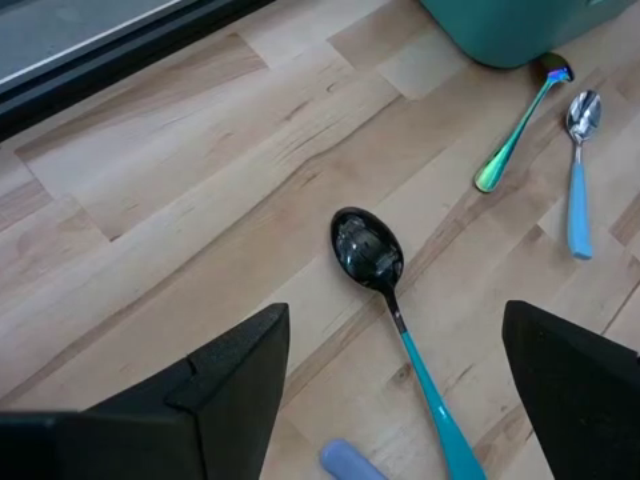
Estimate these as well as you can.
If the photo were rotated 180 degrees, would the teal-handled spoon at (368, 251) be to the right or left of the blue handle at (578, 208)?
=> Right.
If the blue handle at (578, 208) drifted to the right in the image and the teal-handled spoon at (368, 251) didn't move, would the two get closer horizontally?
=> No.
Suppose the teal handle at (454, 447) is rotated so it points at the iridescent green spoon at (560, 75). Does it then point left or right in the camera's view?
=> Right.
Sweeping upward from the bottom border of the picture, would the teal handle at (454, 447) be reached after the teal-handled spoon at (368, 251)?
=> No.
